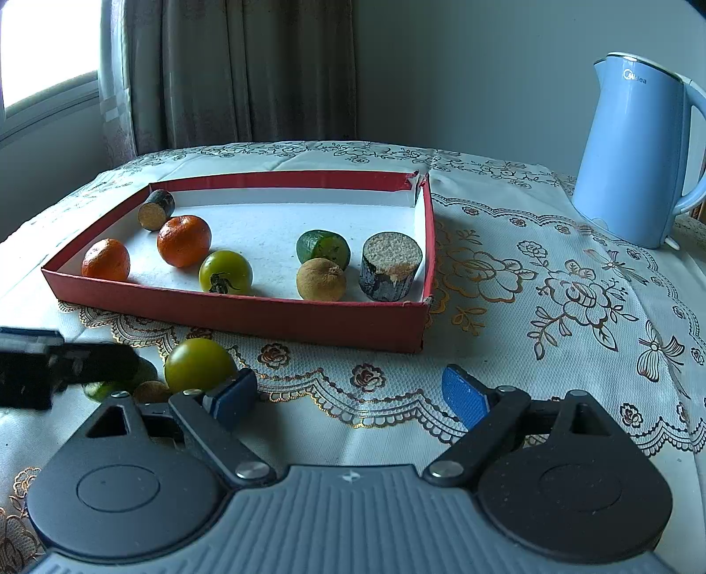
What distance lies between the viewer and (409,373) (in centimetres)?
16.4

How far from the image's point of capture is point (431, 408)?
0.482ft

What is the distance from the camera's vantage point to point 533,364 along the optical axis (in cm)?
16.5

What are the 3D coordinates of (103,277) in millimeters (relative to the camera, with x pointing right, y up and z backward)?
(-187, 13, -198)

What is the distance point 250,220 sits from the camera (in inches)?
11.68

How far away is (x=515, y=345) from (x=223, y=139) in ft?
3.02

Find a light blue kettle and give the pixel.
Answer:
[635,155]

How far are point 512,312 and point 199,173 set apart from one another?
0.46 meters

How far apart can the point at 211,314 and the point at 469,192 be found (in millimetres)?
319

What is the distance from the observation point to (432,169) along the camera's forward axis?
1.407 ft

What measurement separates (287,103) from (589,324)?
1090mm

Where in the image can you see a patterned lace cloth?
(551, 287)

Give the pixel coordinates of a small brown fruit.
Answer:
[152, 391]

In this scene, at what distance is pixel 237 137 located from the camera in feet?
2.79

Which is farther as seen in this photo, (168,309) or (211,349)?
(168,309)

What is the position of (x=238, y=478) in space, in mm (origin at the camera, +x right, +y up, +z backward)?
(-22, -36, -55)

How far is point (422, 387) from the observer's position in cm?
15.7

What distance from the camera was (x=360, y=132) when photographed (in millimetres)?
1202

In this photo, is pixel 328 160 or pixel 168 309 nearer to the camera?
pixel 168 309

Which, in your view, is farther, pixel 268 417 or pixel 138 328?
pixel 138 328

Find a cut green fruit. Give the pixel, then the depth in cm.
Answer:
(99,391), 12.1 cm

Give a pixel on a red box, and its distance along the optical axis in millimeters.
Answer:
[265, 318], 167 millimeters
